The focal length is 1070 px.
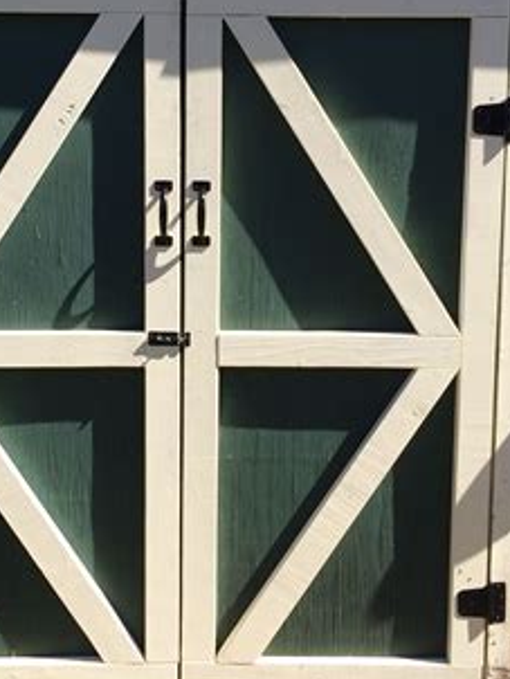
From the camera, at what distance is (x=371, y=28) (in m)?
3.05

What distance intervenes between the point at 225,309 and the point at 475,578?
1.13 meters

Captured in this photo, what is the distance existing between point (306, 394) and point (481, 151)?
35.0 inches

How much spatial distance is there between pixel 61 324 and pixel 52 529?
62 cm

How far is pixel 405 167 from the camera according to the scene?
3.16 m

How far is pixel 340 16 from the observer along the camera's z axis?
301cm

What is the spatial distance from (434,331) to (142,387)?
89 centimetres

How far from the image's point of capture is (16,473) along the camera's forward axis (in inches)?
127

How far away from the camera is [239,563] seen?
11.1 ft

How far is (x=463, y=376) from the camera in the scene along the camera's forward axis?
327cm

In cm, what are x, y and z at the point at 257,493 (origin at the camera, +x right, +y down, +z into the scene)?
(0, 47, 334)

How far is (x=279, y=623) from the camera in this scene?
134 inches

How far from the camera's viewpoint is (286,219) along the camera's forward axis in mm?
3162

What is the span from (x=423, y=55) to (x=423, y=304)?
0.73 metres

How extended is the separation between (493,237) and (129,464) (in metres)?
1.28

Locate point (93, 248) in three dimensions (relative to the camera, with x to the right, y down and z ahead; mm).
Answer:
(-477, -268, 3124)

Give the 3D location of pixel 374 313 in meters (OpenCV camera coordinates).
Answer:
(0.36, -0.08, 3.24)

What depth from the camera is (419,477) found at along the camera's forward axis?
133 inches
